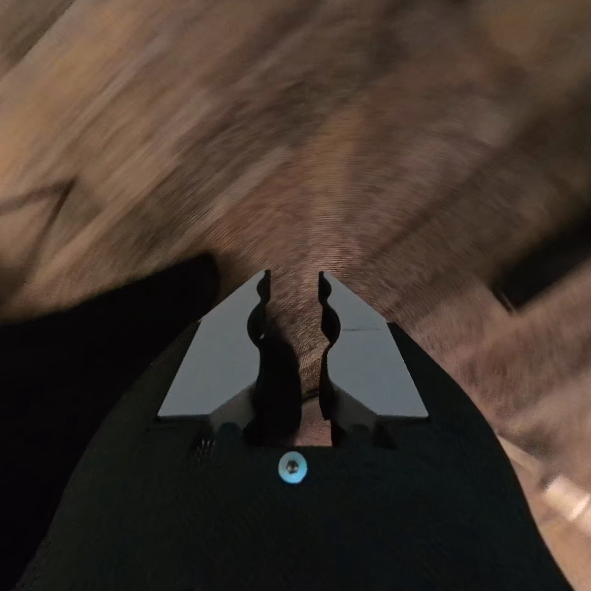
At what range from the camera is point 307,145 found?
66.7 centimetres

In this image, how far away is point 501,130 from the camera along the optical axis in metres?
0.603

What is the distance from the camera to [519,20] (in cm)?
61.2

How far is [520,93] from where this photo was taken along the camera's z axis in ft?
2.051

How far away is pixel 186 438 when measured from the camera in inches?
2.32

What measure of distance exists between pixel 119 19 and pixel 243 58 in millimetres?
394

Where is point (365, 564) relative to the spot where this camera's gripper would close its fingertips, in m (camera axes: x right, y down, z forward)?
(0.011, 0.056, -0.115)

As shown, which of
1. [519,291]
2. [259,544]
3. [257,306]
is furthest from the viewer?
[519,291]

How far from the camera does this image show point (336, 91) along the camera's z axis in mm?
654

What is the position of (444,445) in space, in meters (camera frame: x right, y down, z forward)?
(0.034, 0.035, 0.057)

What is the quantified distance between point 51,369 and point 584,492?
45.34 inches

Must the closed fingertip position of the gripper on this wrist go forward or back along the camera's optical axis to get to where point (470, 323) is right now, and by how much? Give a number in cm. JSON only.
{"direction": "forward", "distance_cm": 49.2}

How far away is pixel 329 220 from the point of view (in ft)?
2.177

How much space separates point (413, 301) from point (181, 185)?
735 mm

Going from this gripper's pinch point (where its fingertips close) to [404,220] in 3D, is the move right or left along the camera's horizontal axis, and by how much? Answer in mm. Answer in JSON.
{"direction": "right", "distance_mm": 281}

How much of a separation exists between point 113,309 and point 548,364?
989mm

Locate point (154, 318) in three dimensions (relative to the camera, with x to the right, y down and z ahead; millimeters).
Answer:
(-258, 42, 455)

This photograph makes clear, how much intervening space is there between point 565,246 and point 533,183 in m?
0.173

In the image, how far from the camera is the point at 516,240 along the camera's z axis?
24.37 inches

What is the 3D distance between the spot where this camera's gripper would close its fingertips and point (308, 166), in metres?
0.615

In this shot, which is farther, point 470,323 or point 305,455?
point 470,323

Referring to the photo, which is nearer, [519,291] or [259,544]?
[259,544]

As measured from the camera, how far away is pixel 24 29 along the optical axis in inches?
29.23

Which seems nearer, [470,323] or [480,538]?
[480,538]

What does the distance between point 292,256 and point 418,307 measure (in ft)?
1.186

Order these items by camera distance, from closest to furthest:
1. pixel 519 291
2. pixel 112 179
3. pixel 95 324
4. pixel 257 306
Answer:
pixel 257 306 < pixel 95 324 < pixel 519 291 < pixel 112 179

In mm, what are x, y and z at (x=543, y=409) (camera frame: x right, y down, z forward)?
(689, 317, 690)
